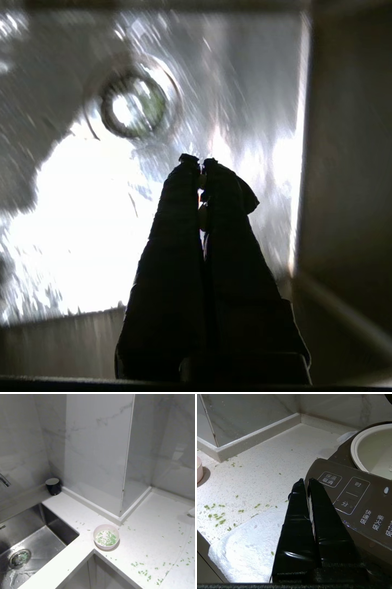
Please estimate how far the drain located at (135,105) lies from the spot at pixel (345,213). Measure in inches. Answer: 11.6
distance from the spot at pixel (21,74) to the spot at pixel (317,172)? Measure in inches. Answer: 15.2
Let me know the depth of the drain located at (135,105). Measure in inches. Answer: 17.3
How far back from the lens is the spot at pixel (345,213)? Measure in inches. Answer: 18.1
